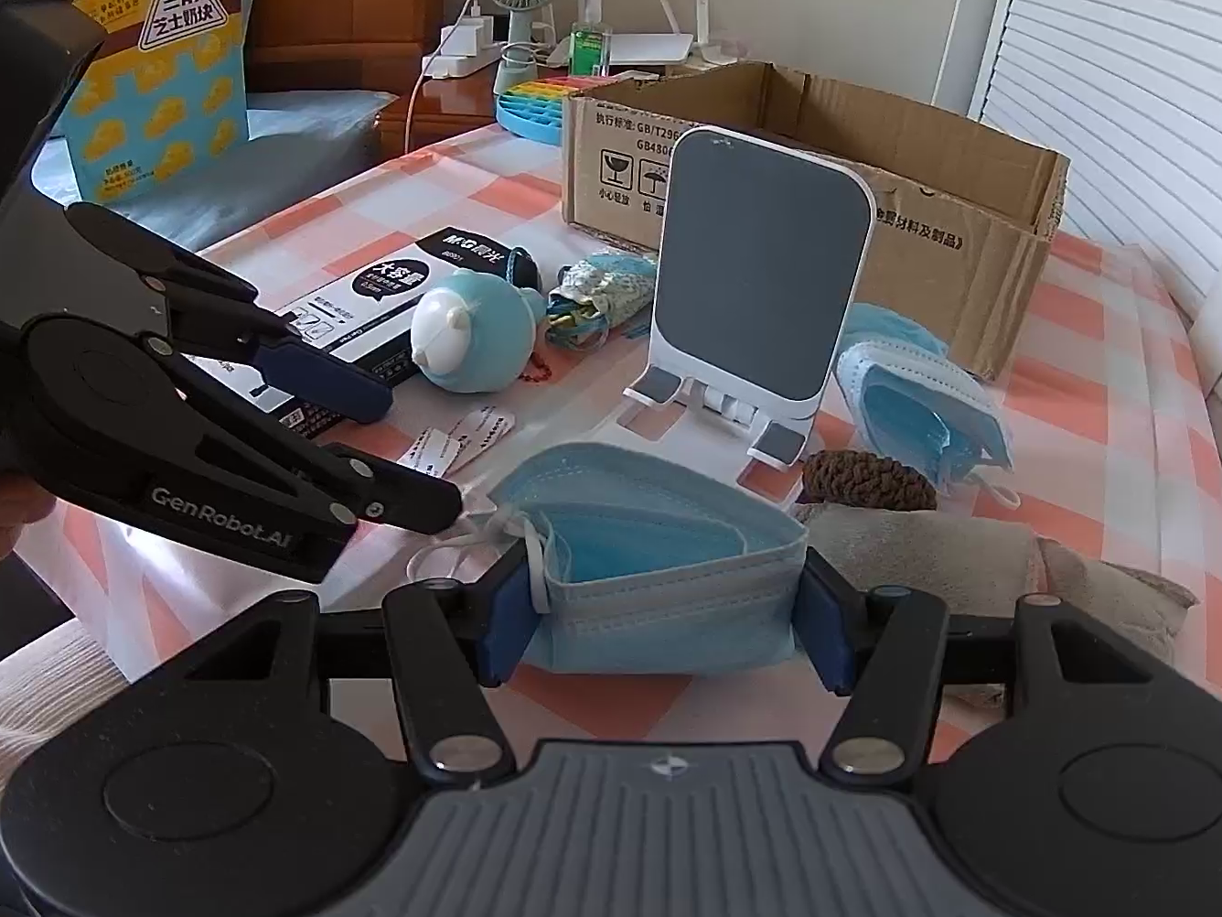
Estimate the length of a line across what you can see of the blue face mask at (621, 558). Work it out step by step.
True size ~ 4.6 cm
Opposite edges: (608, 671), (635, 452)
Size in the image = sqrt((635 - 608)**2 + (671 - 452)**2) = 221 px
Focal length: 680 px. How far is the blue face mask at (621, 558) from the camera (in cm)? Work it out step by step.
Distance = focal length * true size / size in the image = 680 * 4.6 / 221 = 14.2 cm
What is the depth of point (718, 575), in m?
0.122
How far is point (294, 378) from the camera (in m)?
0.207
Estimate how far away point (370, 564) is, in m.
0.191
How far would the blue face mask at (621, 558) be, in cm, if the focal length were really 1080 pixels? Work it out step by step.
Distance = focal length * true size / size in the image = 1080 * 4.6 / 221 = 22.5 cm
